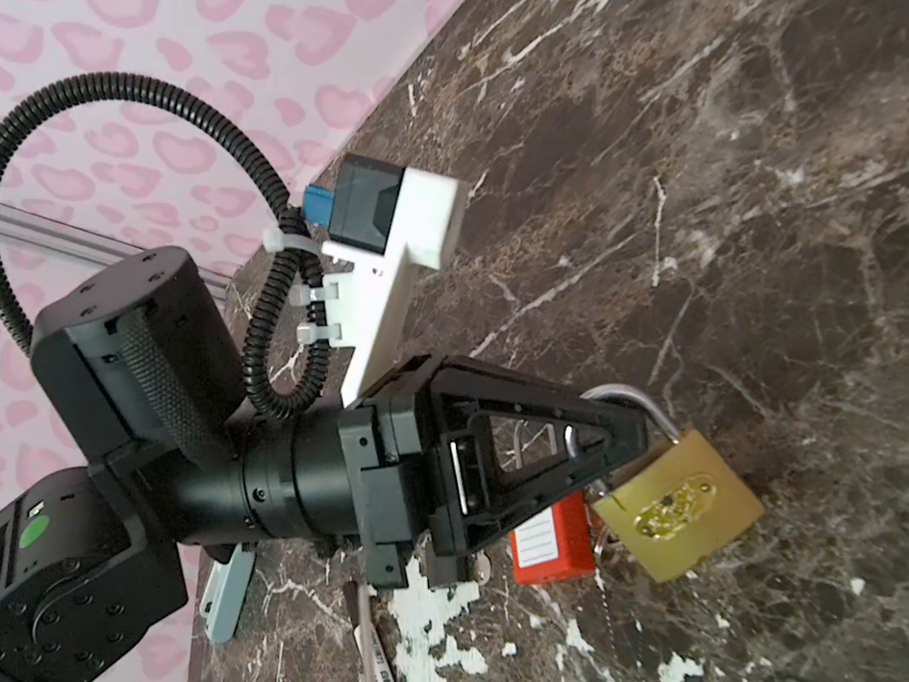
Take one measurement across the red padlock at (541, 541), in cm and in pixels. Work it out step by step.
True size: about 4.1 cm
Opposite edges: (510, 546), (590, 534)
Apparent size = sqrt((590 - 510)^2 + (546 - 534)^2) = 81 px
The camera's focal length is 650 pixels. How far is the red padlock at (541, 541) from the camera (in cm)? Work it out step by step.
Depth = focal length * true size / apparent size = 650 * 4.1 / 81 = 32.9 cm
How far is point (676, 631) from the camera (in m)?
0.28
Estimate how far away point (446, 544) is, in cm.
25.0
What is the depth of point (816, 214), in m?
0.26
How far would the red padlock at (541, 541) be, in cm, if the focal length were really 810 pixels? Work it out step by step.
Depth = focal length * true size / apparent size = 810 * 4.1 / 81 = 41.0 cm
